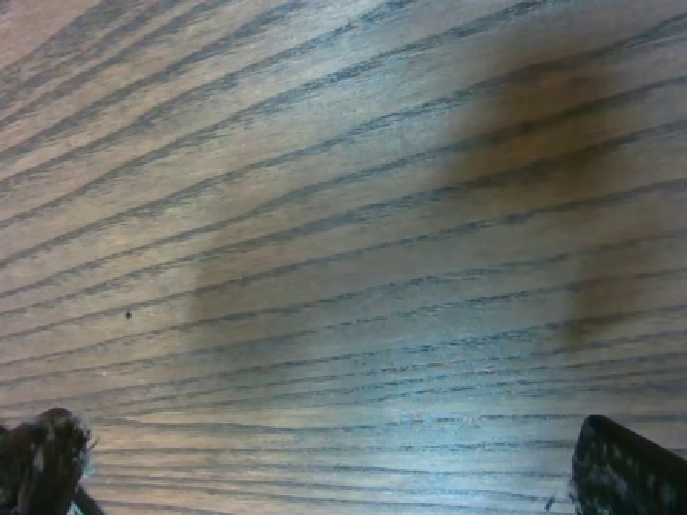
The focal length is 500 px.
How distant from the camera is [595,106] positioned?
0.097 metres

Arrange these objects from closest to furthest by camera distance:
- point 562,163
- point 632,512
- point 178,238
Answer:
point 632,512 → point 562,163 → point 178,238

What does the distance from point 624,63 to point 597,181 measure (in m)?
0.023

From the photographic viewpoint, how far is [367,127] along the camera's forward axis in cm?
10.9

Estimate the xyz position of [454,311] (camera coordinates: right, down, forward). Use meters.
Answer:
(0.027, 0.013, 0.120)

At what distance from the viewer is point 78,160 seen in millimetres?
129

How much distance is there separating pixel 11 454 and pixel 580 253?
11.1 centimetres

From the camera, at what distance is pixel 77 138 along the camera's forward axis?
0.126m

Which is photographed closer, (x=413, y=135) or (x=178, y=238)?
(x=413, y=135)

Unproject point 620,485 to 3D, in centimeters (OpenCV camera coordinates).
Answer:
(4.6, 3.8, 8.2)

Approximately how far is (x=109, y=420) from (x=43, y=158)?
8.5 centimetres

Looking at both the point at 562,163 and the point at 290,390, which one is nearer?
the point at 562,163

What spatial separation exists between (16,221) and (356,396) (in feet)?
0.358

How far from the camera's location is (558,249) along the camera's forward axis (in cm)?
10.9

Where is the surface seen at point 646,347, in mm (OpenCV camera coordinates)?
(68, 20, 112)

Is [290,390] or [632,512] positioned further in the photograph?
[290,390]

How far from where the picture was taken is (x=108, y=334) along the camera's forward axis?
14.8 centimetres

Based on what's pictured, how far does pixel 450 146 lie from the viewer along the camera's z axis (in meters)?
0.106

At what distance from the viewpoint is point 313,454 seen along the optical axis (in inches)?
5.73

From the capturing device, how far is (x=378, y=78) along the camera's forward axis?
0.344 feet

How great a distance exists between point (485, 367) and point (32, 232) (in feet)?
0.426

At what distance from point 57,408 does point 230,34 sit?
0.443ft

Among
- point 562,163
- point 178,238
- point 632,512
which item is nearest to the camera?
point 632,512
